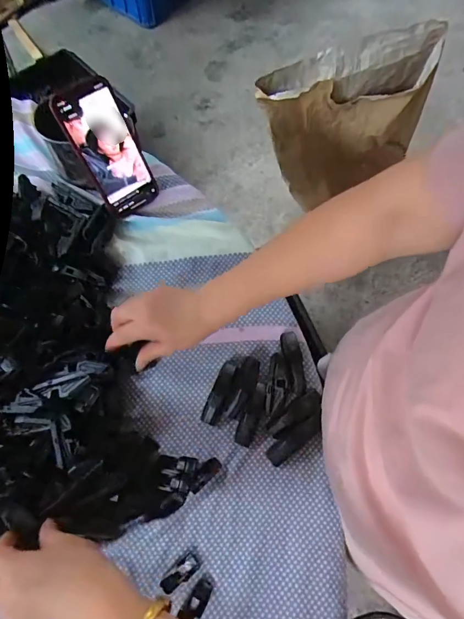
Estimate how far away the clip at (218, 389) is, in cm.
44.3
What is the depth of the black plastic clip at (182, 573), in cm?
38.4
